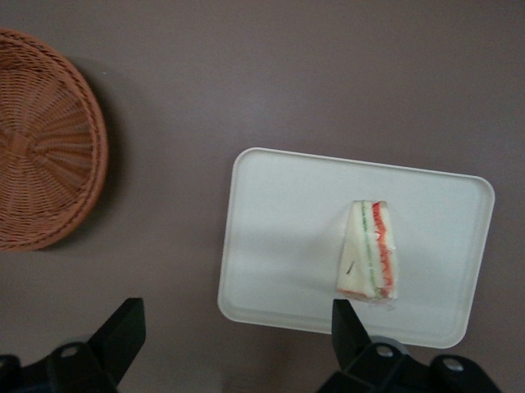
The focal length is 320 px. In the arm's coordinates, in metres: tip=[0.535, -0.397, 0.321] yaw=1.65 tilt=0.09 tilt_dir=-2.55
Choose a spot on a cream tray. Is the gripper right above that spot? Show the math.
Cream tray: at (271, 246)
Spot straight below the gripper: (264, 216)
Error right in the image ≈ 0.010 m
Error up in the image ≈ -0.046 m
Image right, in the arm's axes = (cos(yaw), sin(yaw)) = (cos(1.65), sin(1.65)) = (-0.079, 0.997)
Image up, in the arm's axes = (-sin(yaw), cos(yaw)) = (-0.997, -0.079)
Move = error right * image right + error up * image up = 0.010 * (-0.079, 0.997) + (-0.046) * (-0.997, -0.079) = (0.045, 0.014) m
Goal = tip + move = (0.535, -0.397) + (0.045, 0.014) = (0.580, -0.383) m
Distance to move = sqrt(0.045^2 + 0.014^2) = 0.047 m
Lined up (within 0.02 m)? 0.047 >= 0.02, so no
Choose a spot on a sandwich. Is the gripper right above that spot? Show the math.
Sandwich: at (369, 253)
Spot straight below the gripper: (264, 216)
Error right in the image ≈ 0.143 m
Error up in the image ≈ -0.044 m
Image right, in the arm's axes = (cos(yaw), sin(yaw)) = (cos(1.65), sin(1.65)) = (-0.079, 0.997)
Image up, in the arm's axes = (-sin(yaw), cos(yaw)) = (-0.997, -0.079)
Move = error right * image right + error up * image up = 0.143 * (-0.079, 0.997) + (-0.044) * (-0.997, -0.079) = (0.033, 0.146) m
Goal = tip + move = (0.535, -0.397) + (0.033, 0.146) = (0.568, -0.251) m
Distance to move = sqrt(0.033^2 + 0.146^2) = 0.150 m
Lined up (within 0.02 m)? 0.150 >= 0.02, so no
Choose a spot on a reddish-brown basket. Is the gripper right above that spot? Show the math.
Reddish-brown basket: at (41, 156)
Spot straight below the gripper: (264, 216)
Error right in the image ≈ -0.324 m
Error up in the image ≈ 0.092 m
Image right, in the arm's axes = (cos(yaw), sin(yaw)) = (cos(1.65), sin(1.65)) = (-0.079, 0.997)
Image up, in the arm's axes = (-sin(yaw), cos(yaw)) = (-0.997, -0.079)
Move = error right * image right + error up * image up = -0.324 * (-0.079, 0.997) + 0.092 * (-0.997, -0.079) = (-0.066, -0.330) m
Goal = tip + move = (0.535, -0.397) + (-0.066, -0.330) = (0.469, -0.727) m
Distance to move = sqrt((-0.066)^2 + (-0.330)^2) = 0.337 m
Lined up (within 0.02 m)? 0.337 >= 0.02, so no
